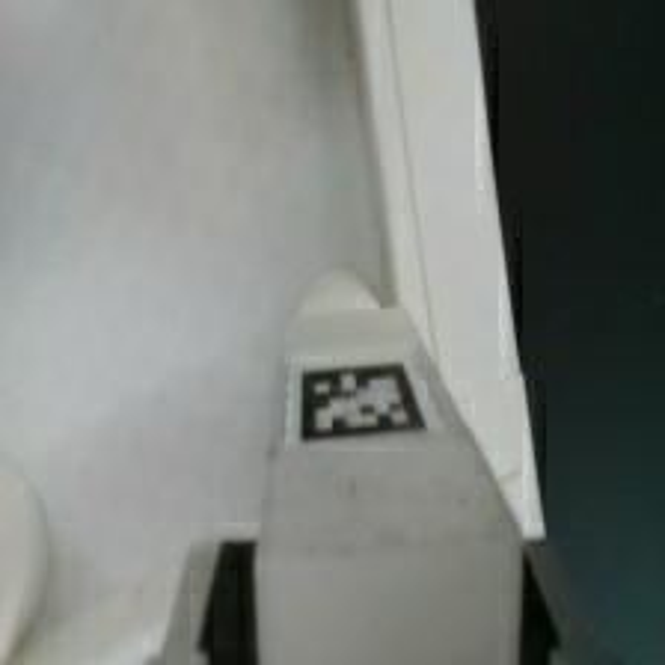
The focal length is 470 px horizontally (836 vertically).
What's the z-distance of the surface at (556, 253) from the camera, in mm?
151

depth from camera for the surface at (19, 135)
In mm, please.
138

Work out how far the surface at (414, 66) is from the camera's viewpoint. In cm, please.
11.7

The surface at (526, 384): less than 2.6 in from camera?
no

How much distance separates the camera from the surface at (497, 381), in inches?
4.9

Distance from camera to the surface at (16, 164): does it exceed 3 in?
yes

